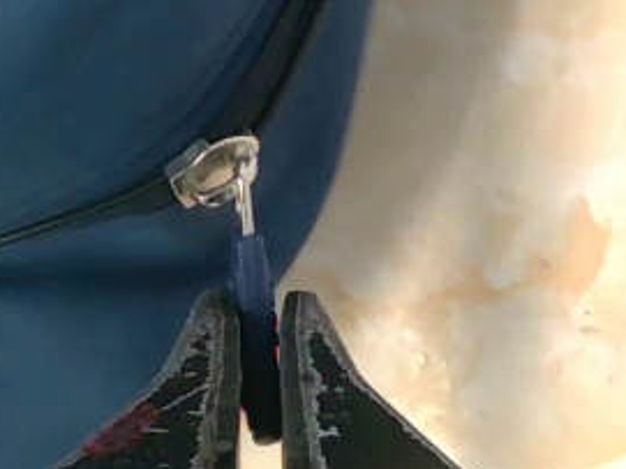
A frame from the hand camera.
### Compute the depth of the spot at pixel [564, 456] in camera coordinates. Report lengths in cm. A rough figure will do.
22 cm.

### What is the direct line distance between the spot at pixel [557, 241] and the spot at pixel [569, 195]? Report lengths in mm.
10 mm.

